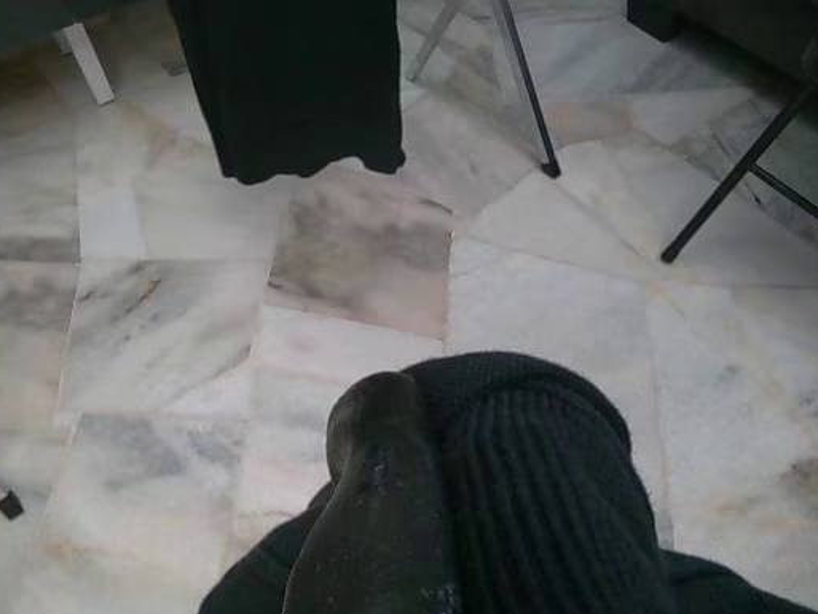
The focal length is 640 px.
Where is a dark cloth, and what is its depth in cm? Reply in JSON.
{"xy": [306, 99], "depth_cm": 86.4}
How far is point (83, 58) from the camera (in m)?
1.18
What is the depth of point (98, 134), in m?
1.22
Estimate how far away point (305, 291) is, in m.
1.03
